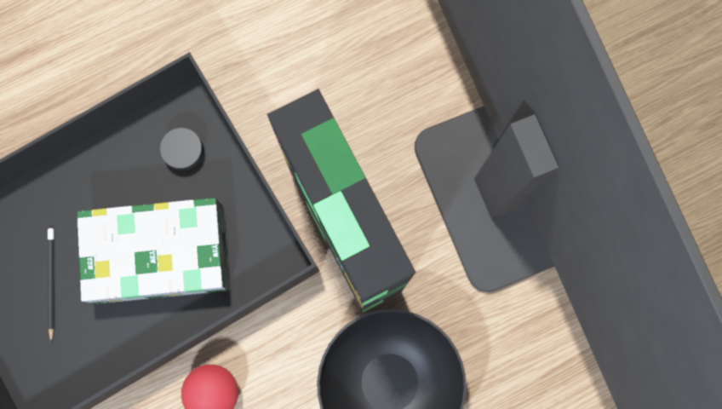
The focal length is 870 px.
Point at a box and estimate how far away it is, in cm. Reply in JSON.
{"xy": [341, 200], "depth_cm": 80.0}
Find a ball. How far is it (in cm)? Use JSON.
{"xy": [209, 388], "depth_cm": 98.9}
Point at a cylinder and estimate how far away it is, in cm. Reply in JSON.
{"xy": [182, 150], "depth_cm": 107.2}
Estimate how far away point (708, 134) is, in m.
2.02
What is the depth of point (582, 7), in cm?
63.0
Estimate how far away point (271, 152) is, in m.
1.10
